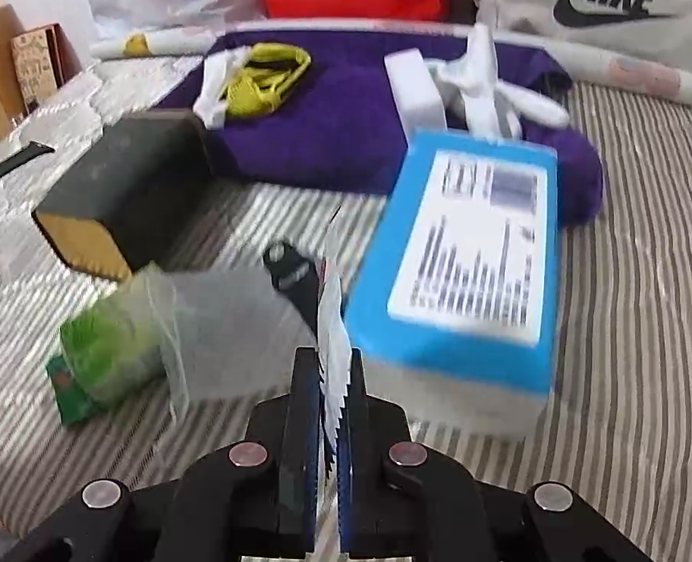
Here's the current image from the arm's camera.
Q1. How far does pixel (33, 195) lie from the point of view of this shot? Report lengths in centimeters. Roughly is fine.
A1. About 37 centimeters

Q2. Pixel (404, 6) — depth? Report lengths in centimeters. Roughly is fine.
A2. About 47 centimeters

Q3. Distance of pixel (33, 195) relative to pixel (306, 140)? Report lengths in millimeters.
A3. About 284 millimeters

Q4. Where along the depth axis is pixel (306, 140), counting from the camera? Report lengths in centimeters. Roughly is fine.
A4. About 31 centimeters

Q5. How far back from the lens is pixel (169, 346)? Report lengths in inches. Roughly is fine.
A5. About 9 inches

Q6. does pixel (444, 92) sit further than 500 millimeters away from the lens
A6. No

